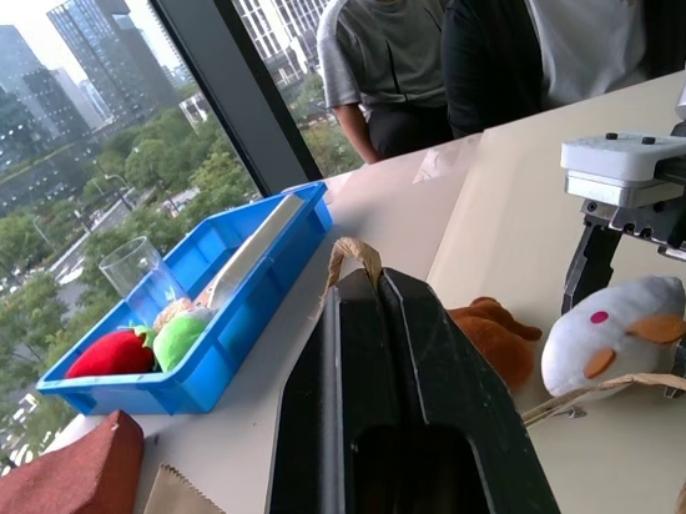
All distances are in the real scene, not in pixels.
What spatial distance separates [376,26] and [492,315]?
44.44 inches

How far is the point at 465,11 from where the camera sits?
86.0 centimetres

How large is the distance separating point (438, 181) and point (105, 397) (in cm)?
44.9

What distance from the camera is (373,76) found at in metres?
1.300

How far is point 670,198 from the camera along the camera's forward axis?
22.4 centimetres

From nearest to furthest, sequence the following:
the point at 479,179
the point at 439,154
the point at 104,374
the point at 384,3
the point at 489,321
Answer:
the point at 489,321, the point at 104,374, the point at 479,179, the point at 439,154, the point at 384,3

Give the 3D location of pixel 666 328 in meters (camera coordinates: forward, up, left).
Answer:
(0.231, -0.033, -0.149)

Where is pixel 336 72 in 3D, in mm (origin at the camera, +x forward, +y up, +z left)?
(1275, 470, 20)

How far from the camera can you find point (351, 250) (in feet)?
0.361

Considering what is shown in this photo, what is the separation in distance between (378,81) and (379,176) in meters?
0.636

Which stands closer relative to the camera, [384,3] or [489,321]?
[489,321]

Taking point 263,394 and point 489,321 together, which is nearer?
point 489,321

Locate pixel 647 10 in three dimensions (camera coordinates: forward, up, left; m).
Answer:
(0.807, 0.397, -0.489)

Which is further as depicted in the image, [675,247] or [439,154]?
[439,154]

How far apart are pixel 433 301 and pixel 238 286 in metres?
0.437

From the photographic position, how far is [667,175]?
20.5 cm

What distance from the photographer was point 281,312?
0.521 metres

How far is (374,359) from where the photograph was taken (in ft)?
0.220

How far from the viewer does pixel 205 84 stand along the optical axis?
1.223m

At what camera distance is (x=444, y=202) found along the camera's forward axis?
1.879ft

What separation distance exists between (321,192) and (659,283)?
439 mm

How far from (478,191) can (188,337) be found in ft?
1.130

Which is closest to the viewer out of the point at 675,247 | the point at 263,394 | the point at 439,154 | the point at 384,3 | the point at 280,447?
the point at 280,447
